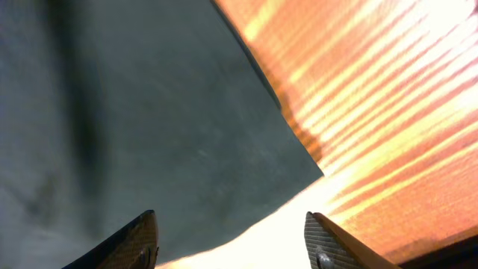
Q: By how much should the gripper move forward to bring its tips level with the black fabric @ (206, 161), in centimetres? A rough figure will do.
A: Estimated 7 centimetres.
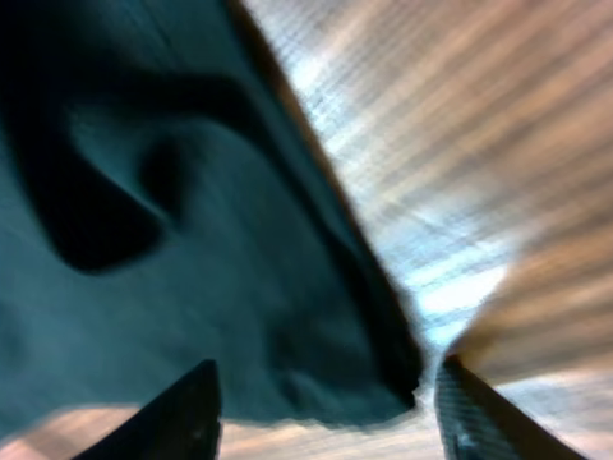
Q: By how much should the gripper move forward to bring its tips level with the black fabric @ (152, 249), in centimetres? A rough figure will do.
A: Estimated 2 centimetres.
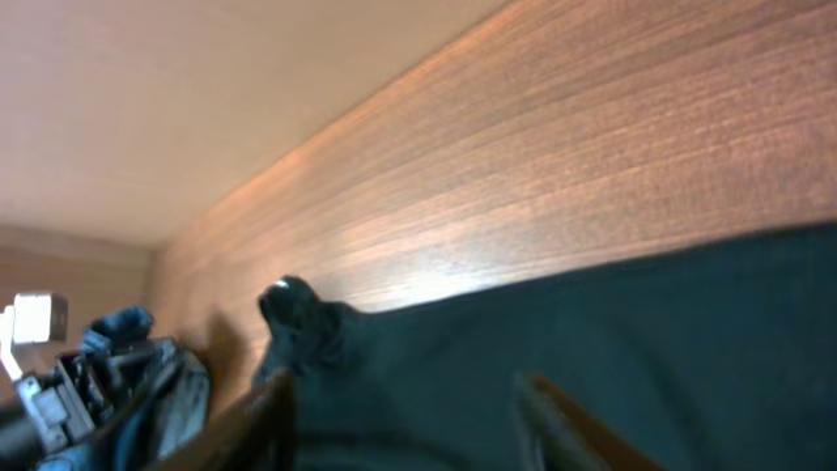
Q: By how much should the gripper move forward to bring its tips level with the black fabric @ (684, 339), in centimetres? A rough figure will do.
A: Estimated 10 centimetres.
